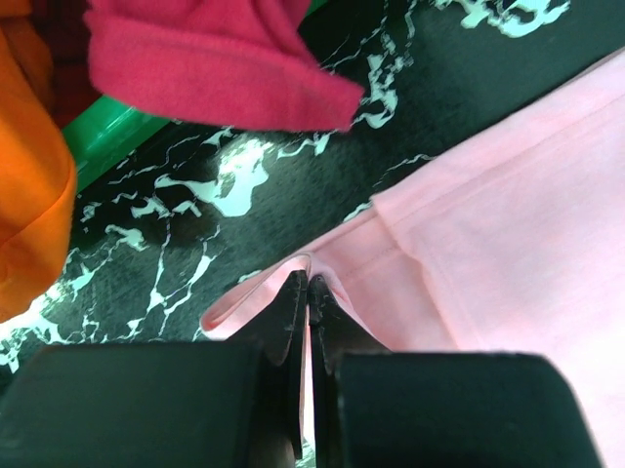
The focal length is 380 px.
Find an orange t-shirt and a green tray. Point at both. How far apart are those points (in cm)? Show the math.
Orange t-shirt: pixel (37, 171), depth: about 10.9 cm
Green tray: pixel (109, 129), depth: about 12.4 cm
Difference across the image: about 2.1 cm
Depth difference = 12.4 - 10.9 = 1.5 cm
Straight-line distance = sqrt(difference across the image^2 + depth difference^2) = sqrt(2.1^2 + 1.5^2) = 2.6 cm
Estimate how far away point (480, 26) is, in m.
0.163
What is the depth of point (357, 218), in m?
0.183
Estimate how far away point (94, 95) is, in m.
0.154
